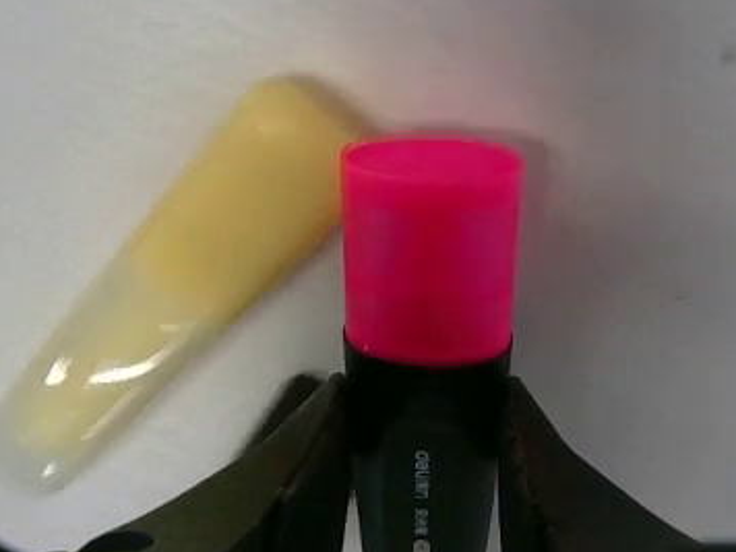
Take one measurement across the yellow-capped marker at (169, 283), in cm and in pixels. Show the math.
True span ≈ 2.1 cm
Edges: (125, 247), (222, 327)
Span in the image = √((222 − 125)² + (327 − 247)²) = 126 px
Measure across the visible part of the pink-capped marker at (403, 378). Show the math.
True span ≈ 2.6 cm
Edges: (348, 378), (505, 378)
Span in the image = 505 − 348 = 157 px
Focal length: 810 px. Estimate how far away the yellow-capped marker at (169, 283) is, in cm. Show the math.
Depth = focal length × true span ÷ span in the image = 810 × 2.1 ÷ 126 = 13.5 cm
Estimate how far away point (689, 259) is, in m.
0.141
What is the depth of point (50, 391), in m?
0.160
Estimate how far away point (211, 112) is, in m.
0.137
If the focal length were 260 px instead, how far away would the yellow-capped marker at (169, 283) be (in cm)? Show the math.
Depth = focal length × true span ÷ span in the image = 260 × 2.1 ÷ 126 = 4.3 cm
